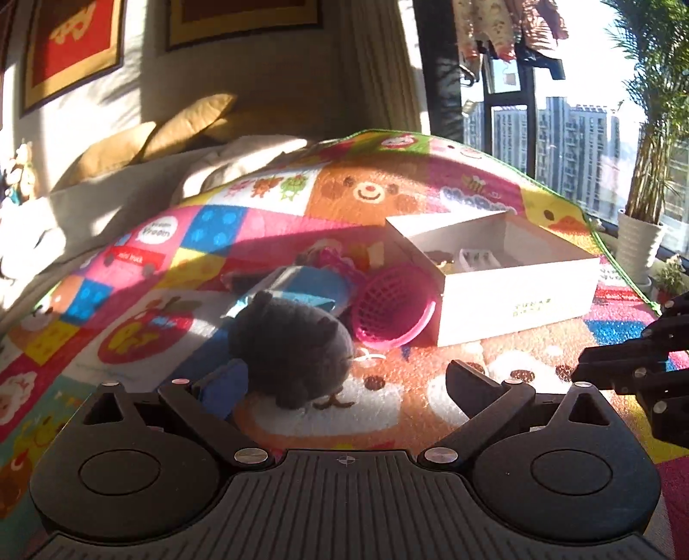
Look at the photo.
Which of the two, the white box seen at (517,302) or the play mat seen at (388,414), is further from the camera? the white box
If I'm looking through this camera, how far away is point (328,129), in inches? about 43.5 in
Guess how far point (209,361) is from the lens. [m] about 0.267 m
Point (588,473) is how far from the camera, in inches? about 1.7 in
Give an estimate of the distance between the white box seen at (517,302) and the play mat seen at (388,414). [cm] about 15.6 cm
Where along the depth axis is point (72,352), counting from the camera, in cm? about 31.1 cm
